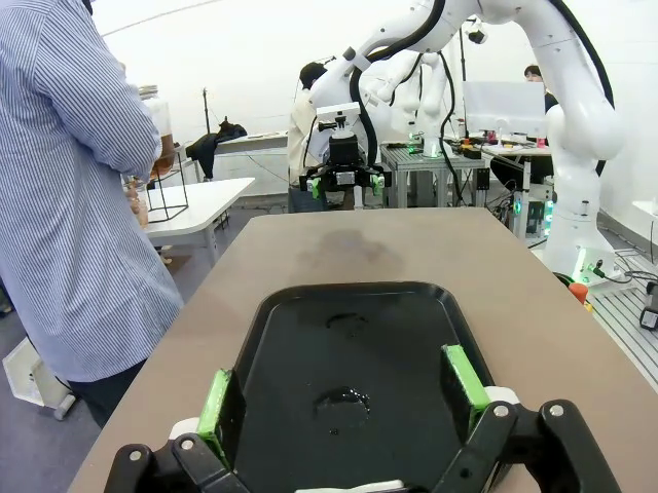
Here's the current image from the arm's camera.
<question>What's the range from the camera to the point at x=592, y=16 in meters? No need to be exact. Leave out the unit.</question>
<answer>2.1</answer>
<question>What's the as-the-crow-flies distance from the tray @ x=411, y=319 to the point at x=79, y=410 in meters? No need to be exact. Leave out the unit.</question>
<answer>1.6</answer>
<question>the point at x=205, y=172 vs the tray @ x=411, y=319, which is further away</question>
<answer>point at x=205, y=172</answer>
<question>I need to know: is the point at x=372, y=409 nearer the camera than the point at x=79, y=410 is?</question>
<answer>yep</answer>
